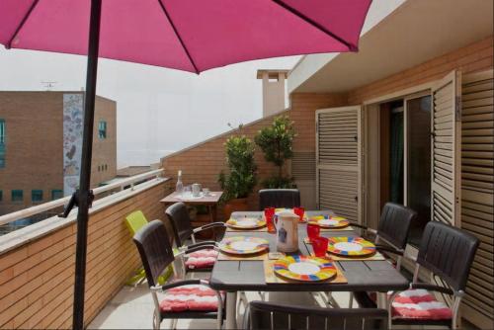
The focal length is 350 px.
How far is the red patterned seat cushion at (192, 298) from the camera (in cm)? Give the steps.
Opposite edges: (158, 298), (218, 298)
Real size: about 35.4 cm
Size in pixels = 218 - 158 = 60 px
Depth = focal length * real size / size in pixels = 350 * 35.4 / 60 = 206.5 cm
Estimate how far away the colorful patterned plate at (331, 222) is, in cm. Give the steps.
Opposite edges: (307, 221), (349, 222)
Real size: about 34.3 cm
Size in pixels = sqrt((349 - 307)^2 + (222 - 221)^2) = 42 px
Depth = focal length * real size / size in pixels = 350 * 34.3 / 42 = 285.8 cm
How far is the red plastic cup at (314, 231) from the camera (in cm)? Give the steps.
Opposite edges: (311, 224), (311, 242)
Real size: about 11.5 cm
Size in pixels = 242 - 224 = 18 px
Depth = focal length * real size / size in pixels = 350 * 11.5 / 18 = 223.6 cm
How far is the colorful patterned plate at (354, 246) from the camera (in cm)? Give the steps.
Opposite edges: (327, 247), (376, 247)
Real size: about 30.4 cm
Size in pixels = 376 - 327 = 49 px
Depth = focal length * real size / size in pixels = 350 * 30.4 / 49 = 217.1 cm
